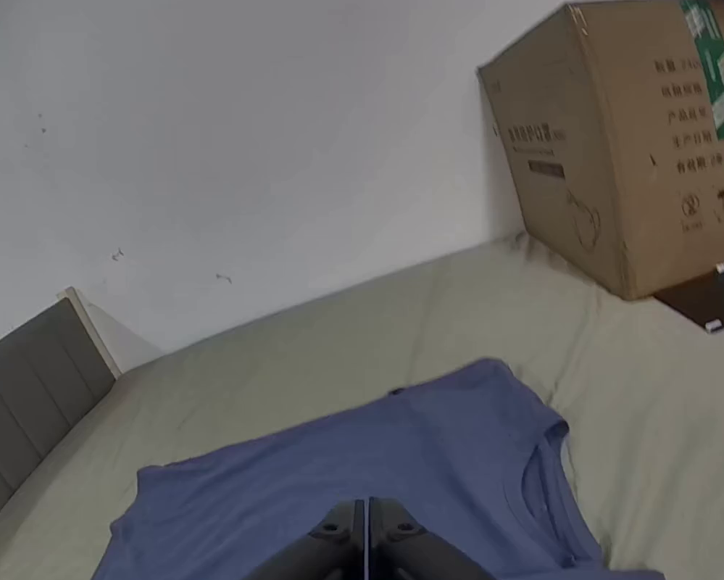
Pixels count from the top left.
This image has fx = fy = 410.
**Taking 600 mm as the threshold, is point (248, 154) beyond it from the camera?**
Yes.

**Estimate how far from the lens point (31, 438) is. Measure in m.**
0.875 m.

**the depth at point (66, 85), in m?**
1.058 m.

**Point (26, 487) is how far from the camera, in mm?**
740 mm.

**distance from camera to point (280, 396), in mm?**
733 mm.

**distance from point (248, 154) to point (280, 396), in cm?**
74.8 cm.

